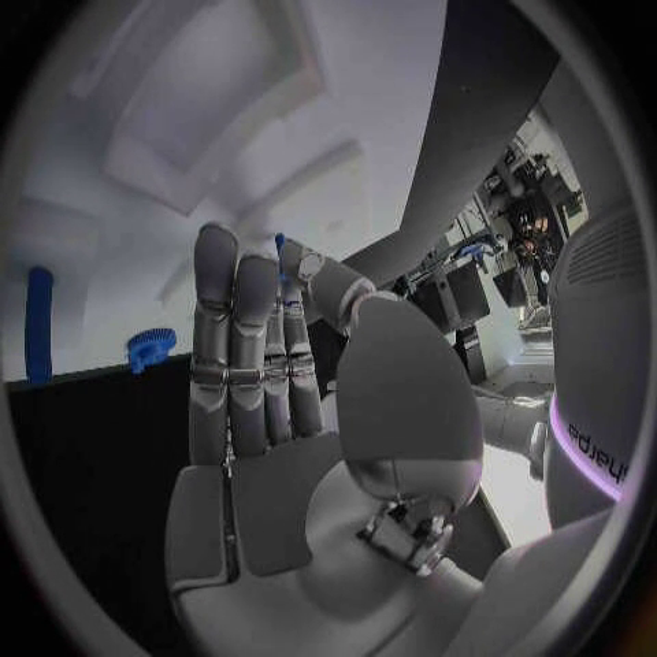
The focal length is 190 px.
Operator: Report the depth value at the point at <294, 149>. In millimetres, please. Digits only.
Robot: 76
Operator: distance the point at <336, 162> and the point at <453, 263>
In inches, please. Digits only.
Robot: 50.7
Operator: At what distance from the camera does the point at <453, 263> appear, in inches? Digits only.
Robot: 40.2
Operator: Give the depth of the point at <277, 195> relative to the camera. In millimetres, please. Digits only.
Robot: 96
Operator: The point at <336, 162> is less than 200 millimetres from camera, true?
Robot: Yes
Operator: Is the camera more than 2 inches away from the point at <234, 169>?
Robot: Yes
